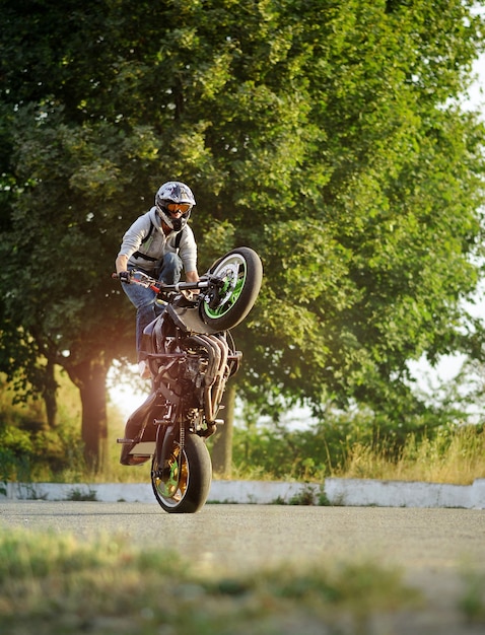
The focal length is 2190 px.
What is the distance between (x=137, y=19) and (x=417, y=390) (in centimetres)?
1723

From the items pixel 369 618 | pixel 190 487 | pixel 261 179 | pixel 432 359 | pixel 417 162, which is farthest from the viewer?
pixel 432 359

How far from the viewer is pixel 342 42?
4031 cm

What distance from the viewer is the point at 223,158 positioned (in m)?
37.9

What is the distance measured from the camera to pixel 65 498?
114ft

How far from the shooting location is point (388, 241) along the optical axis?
141 ft

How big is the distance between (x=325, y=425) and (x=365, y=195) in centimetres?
1204

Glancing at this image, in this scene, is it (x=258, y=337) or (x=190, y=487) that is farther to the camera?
(x=258, y=337)

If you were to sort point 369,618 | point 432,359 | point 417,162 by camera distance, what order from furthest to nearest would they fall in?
point 432,359
point 417,162
point 369,618

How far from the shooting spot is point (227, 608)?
6869 millimetres

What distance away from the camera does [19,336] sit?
4494 centimetres

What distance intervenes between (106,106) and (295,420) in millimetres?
15607

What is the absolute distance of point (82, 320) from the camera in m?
38.5

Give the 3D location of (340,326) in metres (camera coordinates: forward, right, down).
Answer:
(43.30, 1.93, 0.17)

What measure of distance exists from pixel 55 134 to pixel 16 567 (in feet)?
91.0

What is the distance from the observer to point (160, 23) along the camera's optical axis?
39.5 meters

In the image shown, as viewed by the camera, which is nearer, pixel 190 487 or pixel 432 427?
pixel 190 487

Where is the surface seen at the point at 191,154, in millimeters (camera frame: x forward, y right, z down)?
(35104, -820, -2605)

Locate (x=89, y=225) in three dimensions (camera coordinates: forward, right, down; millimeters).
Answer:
(39466, -2746, -1652)

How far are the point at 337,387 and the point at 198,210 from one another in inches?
313

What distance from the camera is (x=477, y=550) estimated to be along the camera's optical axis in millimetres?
10752

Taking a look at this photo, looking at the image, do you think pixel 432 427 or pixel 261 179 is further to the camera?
pixel 432 427

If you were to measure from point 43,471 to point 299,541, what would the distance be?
3166cm
